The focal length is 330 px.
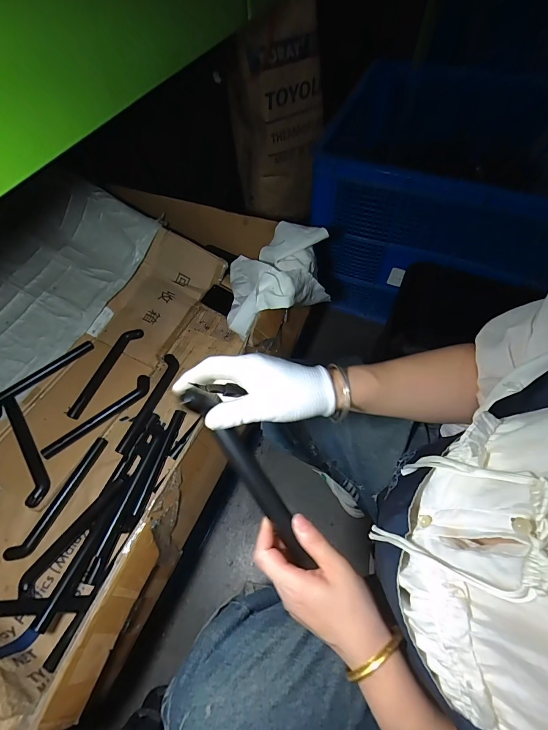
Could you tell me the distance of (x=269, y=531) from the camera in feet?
1.065

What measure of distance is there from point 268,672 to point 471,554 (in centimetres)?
29.7

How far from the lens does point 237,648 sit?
0.395 metres

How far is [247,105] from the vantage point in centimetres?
89.2

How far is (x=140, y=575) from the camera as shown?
497 millimetres

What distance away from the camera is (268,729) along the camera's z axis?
1.106 ft

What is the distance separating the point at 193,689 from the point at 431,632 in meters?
0.296

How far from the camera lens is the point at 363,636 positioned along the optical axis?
0.276 metres

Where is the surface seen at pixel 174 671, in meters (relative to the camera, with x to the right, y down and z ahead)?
(-0.205, 0.634, 0.692)

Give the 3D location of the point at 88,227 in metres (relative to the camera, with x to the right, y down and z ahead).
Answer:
(-0.463, -0.344, 0.833)

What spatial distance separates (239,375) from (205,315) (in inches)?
21.70

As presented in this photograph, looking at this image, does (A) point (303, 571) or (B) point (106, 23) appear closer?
(A) point (303, 571)

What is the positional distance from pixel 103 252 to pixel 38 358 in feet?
0.976

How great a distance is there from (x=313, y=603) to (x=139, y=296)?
0.785 metres

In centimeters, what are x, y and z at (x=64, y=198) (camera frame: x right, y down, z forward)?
(-51.6, -40.9, 82.2)

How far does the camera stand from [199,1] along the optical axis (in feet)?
2.009

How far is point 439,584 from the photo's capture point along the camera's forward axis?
21.9 centimetres

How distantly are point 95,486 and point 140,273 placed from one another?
1.727 ft

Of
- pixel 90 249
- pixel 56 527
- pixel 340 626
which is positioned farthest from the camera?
pixel 90 249

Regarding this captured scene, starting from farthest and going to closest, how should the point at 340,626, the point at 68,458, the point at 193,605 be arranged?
1. the point at 193,605
2. the point at 68,458
3. the point at 340,626

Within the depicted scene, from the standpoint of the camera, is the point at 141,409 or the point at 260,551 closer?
the point at 260,551

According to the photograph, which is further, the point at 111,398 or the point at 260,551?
the point at 111,398

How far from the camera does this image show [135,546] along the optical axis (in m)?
0.487
